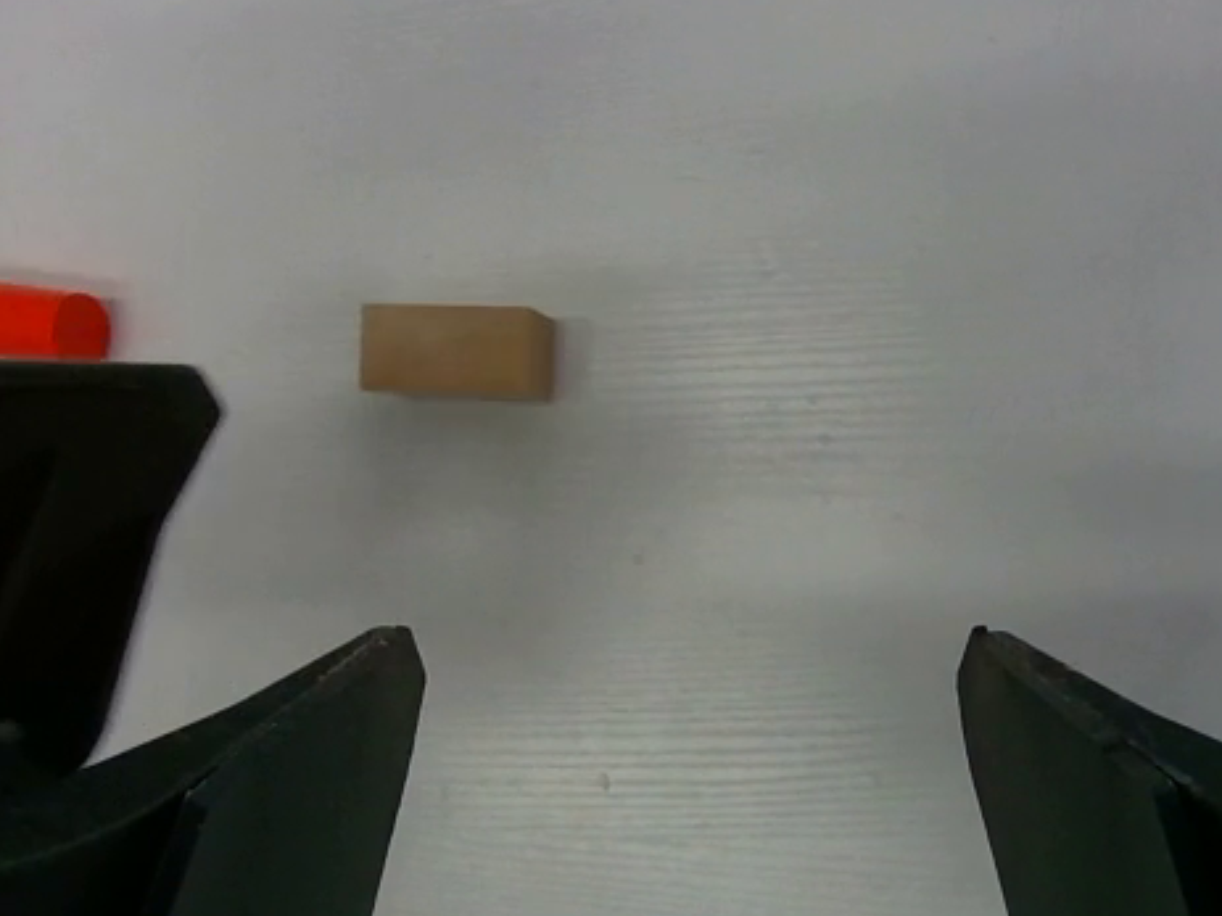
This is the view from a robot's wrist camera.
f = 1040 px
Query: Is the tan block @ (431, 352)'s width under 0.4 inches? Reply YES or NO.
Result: NO.
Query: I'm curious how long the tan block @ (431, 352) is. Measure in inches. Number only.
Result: 2.1
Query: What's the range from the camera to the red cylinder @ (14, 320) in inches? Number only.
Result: 12.4
